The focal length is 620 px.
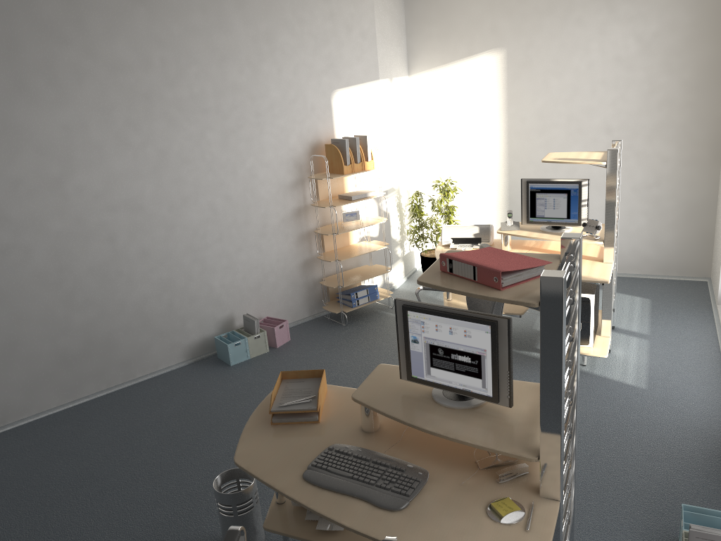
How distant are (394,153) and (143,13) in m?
2.79

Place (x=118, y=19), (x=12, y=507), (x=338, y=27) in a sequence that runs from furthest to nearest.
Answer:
(x=338, y=27) > (x=118, y=19) > (x=12, y=507)

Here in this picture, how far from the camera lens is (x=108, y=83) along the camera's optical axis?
14.8 feet

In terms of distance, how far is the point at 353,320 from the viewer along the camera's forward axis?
19.4 feet

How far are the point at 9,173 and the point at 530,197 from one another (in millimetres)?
3800

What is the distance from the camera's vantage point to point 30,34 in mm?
4147

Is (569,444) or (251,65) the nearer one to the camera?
(569,444)

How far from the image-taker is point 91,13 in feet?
14.3

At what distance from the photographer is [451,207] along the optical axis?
21.3 ft

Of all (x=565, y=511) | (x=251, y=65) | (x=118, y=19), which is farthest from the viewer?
(x=251, y=65)

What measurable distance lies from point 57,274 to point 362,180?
2.88 meters

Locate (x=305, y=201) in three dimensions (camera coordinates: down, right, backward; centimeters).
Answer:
(-64, -50, -575)

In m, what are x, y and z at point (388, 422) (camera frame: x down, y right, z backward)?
(0.68, 0.12, -2.79)

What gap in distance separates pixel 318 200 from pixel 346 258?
0.64 meters

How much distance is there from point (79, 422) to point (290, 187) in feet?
8.44

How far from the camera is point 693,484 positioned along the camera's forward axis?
331 cm

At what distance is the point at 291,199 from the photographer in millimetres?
5657

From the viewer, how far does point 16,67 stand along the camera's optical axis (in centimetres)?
413

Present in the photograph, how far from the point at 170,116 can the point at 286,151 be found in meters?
1.08

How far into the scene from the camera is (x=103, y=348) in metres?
4.84

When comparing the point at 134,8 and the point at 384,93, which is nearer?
the point at 134,8

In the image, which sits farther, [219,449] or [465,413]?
[219,449]

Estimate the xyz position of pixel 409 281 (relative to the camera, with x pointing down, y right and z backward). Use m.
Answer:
(0.12, 0.54, -6.84)
